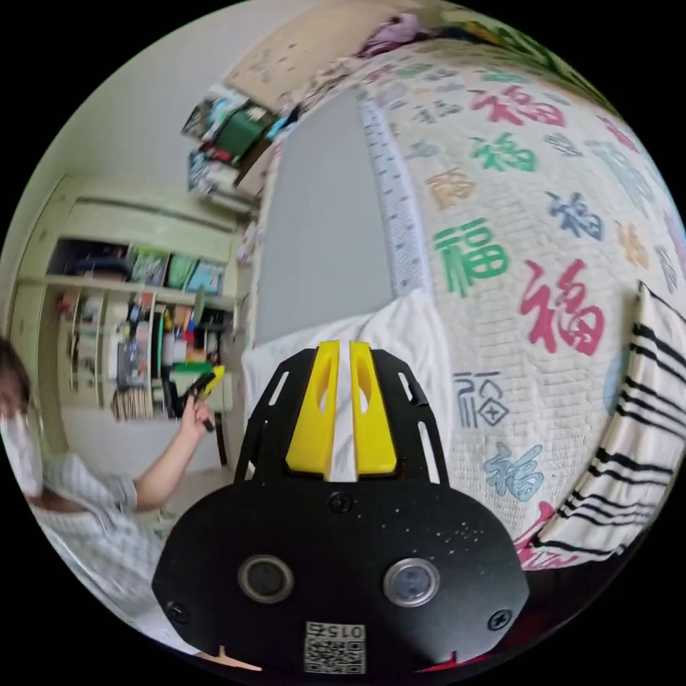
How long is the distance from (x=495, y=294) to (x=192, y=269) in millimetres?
3102

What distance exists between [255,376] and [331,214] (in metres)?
0.574

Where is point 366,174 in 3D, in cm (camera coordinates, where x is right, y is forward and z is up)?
(5.3, 42.0, 46.9)

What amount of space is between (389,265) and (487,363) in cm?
25.4

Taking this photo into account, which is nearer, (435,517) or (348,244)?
(435,517)

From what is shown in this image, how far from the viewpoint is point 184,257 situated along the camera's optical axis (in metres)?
2.006

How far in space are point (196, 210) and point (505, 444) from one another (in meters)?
3.547

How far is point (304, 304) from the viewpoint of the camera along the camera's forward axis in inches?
20.82

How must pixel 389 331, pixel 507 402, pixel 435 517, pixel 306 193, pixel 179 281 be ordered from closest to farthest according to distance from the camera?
pixel 435 517
pixel 507 402
pixel 389 331
pixel 306 193
pixel 179 281

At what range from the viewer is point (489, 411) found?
253mm

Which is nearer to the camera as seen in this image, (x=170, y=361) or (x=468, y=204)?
(x=468, y=204)

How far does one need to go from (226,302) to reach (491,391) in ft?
9.145

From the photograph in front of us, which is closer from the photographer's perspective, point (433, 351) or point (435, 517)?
point (435, 517)

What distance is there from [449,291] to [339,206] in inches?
15.24

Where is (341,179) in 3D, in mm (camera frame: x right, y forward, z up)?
(-16, 480, 510)

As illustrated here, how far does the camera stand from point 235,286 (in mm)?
2500

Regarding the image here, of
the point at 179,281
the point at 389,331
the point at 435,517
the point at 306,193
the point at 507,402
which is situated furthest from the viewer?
the point at 179,281

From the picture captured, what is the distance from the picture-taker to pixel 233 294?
2.456 metres

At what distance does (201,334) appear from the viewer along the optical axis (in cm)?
254.0

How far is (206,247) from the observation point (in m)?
2.193

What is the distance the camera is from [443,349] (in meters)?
0.311

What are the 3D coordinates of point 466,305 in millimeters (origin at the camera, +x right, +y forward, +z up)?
(196, 290, 70)

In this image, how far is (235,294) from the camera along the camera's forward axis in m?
2.476
